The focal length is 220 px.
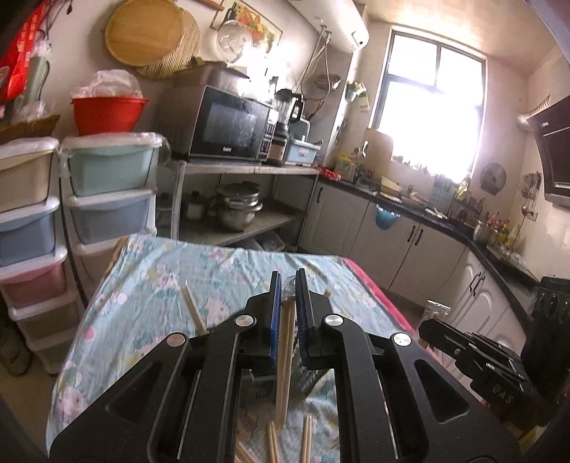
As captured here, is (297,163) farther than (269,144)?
Yes

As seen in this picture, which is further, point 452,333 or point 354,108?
point 354,108

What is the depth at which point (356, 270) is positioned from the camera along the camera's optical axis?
74.3 cm

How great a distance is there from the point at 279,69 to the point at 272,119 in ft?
2.263

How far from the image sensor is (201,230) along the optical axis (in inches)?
39.55

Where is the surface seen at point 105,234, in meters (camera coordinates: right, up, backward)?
(-0.569, -0.023, -0.527)

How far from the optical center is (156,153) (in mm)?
608

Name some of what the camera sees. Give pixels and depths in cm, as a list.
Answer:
- light blue cartoon cloth (221, 274): 54.0 cm
- microwave (232, 125): 77.8 cm

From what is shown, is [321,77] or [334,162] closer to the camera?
[321,77]

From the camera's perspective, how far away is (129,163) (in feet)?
1.684

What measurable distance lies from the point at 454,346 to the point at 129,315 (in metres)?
0.484

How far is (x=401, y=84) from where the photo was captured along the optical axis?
1662 mm

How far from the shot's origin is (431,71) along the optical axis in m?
1.447

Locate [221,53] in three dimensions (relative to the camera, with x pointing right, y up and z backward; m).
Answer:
(-0.333, 0.914, -0.852)

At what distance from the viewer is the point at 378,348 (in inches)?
2.62

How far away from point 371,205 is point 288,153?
68.9cm

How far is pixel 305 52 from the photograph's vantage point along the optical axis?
4.513 feet

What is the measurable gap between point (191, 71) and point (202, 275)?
739 millimetres
